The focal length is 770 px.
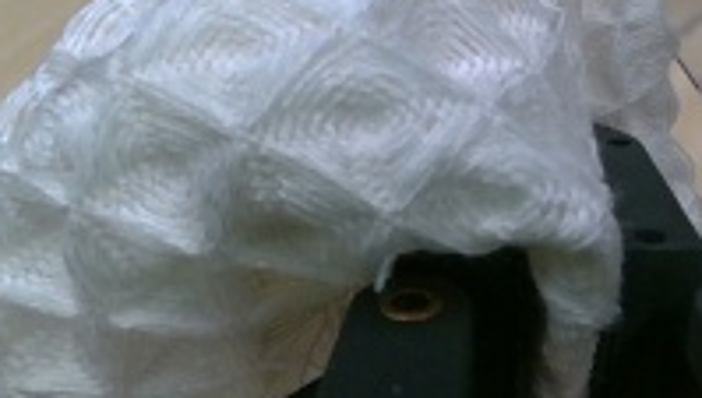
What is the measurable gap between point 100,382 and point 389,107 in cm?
4.9

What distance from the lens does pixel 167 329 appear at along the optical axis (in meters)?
0.09

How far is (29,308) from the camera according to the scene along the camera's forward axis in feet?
0.31

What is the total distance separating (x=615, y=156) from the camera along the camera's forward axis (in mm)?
100

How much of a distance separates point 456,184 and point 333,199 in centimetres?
1.2

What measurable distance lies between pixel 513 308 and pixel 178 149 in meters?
0.04

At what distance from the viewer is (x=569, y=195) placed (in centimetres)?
7.3

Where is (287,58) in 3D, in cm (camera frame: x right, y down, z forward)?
(-0.6, -1.4, 7.6)

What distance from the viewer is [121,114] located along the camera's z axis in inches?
3.18

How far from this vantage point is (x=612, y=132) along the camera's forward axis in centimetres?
11.4

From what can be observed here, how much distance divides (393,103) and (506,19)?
0.02 m

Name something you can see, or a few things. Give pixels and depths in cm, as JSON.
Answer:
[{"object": "white waffle-weave cloth", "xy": [308, 149], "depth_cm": 7.6}]

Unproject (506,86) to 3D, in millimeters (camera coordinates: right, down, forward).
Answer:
(16, -11, 75)

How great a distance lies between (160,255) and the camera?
86 millimetres

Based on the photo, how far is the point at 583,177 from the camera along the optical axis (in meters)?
0.07
